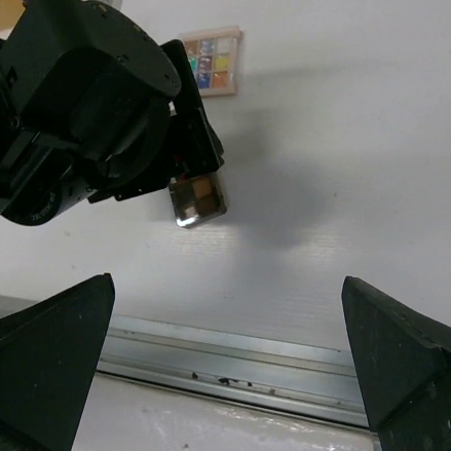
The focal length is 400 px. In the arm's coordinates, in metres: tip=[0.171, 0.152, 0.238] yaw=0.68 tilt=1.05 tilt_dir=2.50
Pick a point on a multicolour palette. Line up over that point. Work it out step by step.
Multicolour palette: pixel (213, 48)
Going straight down, the gripper lands at: (337, 287)
Error right in the picture ≈ -0.121 m
Error up in the picture ≈ 0.248 m
Picture right, in the arm's axes = (cos(yaw), sin(yaw)) = (cos(0.68), sin(0.68)) = (0.778, 0.629)
Picture up, in the arm's axes = (-sin(yaw), cos(yaw)) = (-0.629, 0.778)
Move = error right × picture right + error up × picture up = -0.121 × (0.778, 0.629) + 0.248 × (-0.629, 0.778) = (-0.250, 0.117) m
Goal = tip + move = (0.171, 0.152) + (-0.250, 0.117) = (-0.079, 0.269) m
Length of the move = √((-0.250)² + 0.117²) = 0.276 m
Lined up already (within 0.02 m)? 0.276 ≥ 0.02, so no
